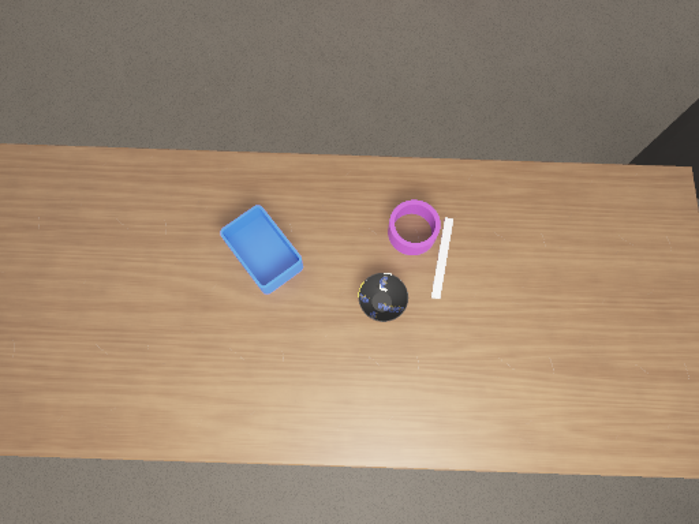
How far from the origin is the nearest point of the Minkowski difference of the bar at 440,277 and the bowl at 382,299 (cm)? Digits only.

5.5

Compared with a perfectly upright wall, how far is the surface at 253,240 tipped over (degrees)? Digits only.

90

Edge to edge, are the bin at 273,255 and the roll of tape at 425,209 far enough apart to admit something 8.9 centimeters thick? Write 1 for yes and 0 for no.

1

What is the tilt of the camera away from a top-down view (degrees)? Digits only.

17

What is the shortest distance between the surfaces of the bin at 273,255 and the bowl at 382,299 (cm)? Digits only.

11.6

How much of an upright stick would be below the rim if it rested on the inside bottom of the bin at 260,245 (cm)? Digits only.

4.4

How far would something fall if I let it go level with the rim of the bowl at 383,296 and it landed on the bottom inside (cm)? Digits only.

4.1

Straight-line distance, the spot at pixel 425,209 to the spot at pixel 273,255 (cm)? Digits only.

29.8

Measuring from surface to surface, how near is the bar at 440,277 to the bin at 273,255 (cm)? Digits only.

24.5

